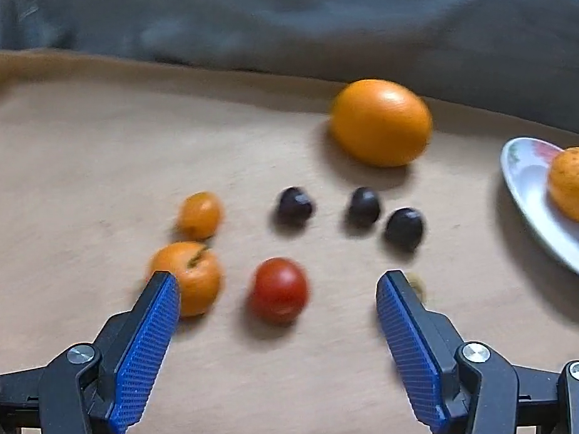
(1) Would you say the red tomato is wider than 1.6 cm? (yes/no)
Solution: Yes.
(2) What distance is the red tomato from the camera at? Roughly is fine.
Solution: 18 cm.
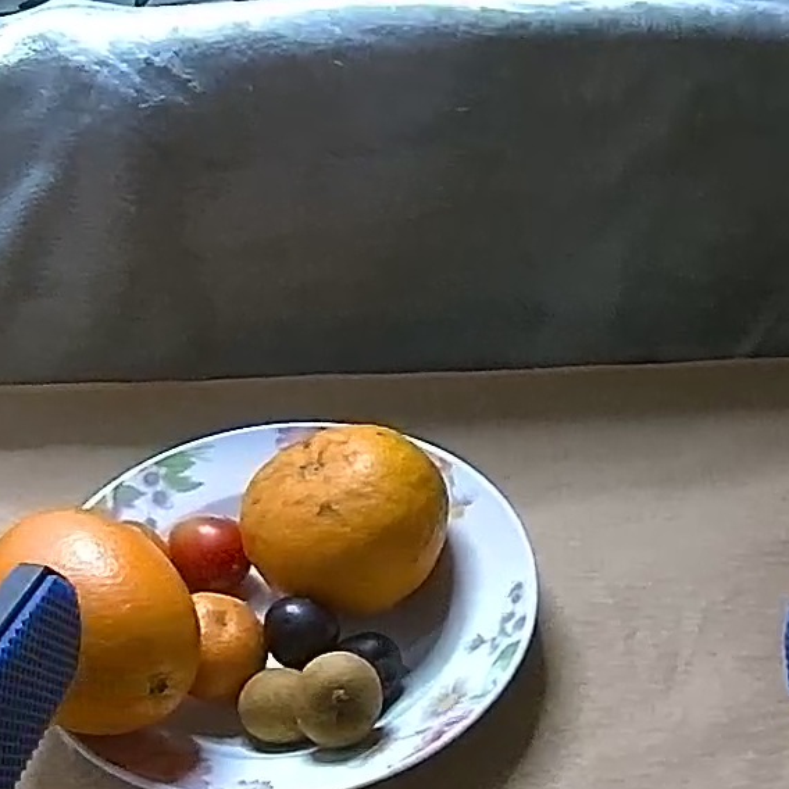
(3) What distance is the rougher orange @ (346,516) from the camera at? Roughly is fine.
Solution: 27 cm.
